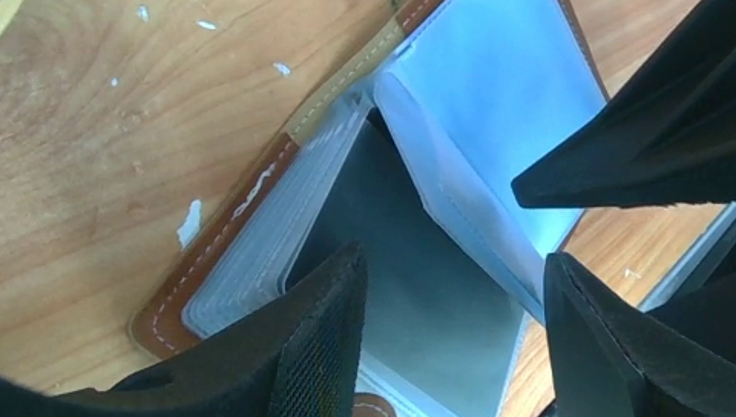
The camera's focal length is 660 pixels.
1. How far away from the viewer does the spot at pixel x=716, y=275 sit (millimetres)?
Approx. 337 mm.
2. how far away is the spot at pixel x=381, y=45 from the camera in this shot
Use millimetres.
Approx. 175 mm.
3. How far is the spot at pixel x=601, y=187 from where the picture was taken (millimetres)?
Approx. 147 mm.
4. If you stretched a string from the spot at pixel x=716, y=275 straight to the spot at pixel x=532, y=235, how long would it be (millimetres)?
Approx. 199 mm.
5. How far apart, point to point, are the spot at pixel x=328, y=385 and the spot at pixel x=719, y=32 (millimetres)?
Approx. 124 mm.
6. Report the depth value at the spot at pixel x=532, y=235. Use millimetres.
Approx. 196 mm.
